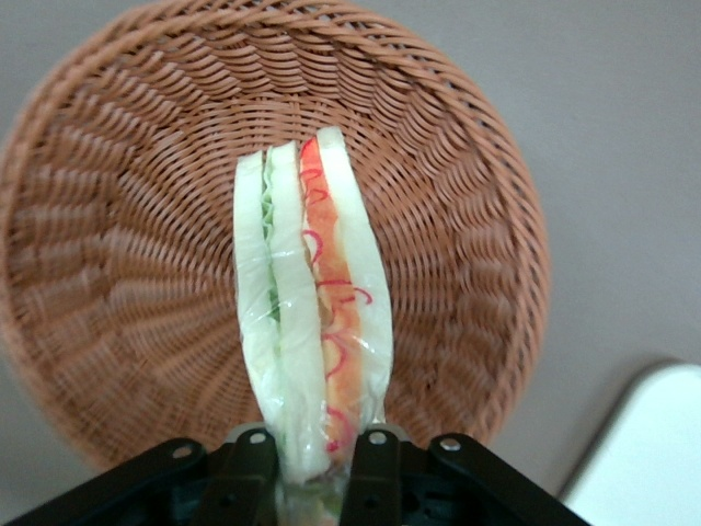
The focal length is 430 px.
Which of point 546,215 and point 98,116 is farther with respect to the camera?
point 546,215

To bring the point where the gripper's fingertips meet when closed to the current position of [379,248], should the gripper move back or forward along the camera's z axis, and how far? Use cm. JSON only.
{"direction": "forward", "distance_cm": 9.2}

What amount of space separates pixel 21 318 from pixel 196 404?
0.112m

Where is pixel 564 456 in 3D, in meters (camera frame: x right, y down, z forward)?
(0.149, 0.133, 0.298)

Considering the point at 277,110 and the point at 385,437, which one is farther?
the point at 277,110

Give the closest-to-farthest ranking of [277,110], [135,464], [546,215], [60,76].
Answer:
[135,464] → [60,76] → [277,110] → [546,215]

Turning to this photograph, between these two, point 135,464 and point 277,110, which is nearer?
point 135,464

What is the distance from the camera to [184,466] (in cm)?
10.7

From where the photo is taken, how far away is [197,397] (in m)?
0.281

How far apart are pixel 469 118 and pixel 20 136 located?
0.216m

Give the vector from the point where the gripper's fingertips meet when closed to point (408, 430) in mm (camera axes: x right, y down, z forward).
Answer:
(45, 46, 96)

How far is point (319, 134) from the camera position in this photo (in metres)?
0.190

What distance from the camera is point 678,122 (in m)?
0.252

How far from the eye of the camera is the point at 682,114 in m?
0.251

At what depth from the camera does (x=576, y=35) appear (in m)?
0.243

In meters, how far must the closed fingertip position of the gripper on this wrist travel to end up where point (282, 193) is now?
0.084

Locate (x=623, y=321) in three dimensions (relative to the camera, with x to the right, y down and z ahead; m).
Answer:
(0.178, 0.035, 0.278)

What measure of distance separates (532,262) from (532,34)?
0.136 meters

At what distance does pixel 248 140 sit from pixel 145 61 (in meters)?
0.063

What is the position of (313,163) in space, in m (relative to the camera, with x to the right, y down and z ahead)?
(-0.017, -0.044, 0.177)

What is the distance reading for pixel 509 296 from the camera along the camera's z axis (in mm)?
221

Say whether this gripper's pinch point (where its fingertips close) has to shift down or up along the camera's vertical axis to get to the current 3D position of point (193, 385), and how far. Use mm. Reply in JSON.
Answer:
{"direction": "down", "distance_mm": 24}

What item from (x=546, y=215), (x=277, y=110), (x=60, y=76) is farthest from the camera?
(x=546, y=215)

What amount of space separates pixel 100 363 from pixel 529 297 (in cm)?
25.5

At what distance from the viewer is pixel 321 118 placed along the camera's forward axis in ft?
0.792

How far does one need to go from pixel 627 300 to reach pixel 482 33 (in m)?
0.190

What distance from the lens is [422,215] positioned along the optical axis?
250 millimetres
